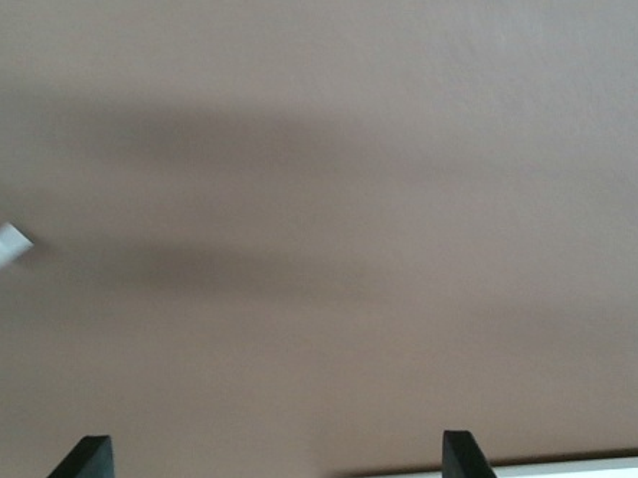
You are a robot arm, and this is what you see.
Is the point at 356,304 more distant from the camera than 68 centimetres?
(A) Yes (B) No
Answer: B
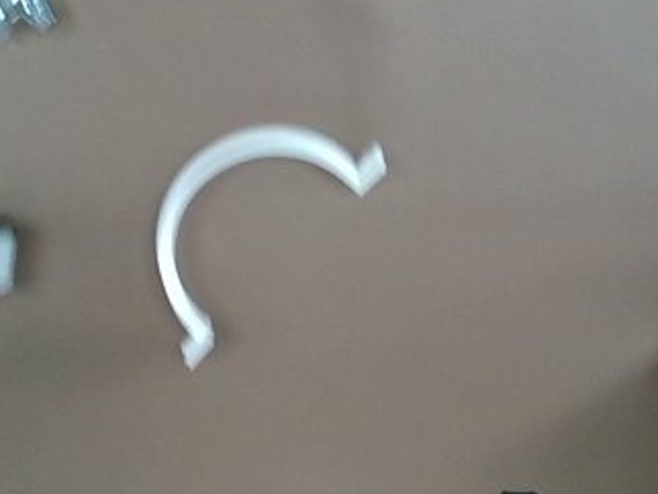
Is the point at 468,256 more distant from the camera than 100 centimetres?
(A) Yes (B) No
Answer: B
